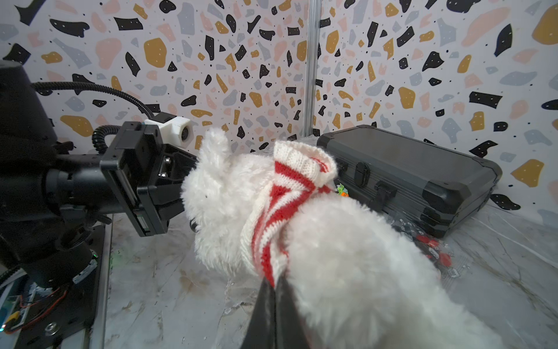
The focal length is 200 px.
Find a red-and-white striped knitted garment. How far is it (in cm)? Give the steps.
Location: (305, 167)
Edges: (260, 274), (311, 145)
Apparent size = sqrt((311 - 260)^2 + (274 - 145)^2) = 139 px
Real size: about 6.7 cm
Distance from the camera = focal length * real size / apparent size = 200 * 6.7 / 139 = 9.6 cm
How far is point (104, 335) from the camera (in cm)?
24.0
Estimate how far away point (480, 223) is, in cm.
39.1
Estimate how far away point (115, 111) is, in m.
0.51
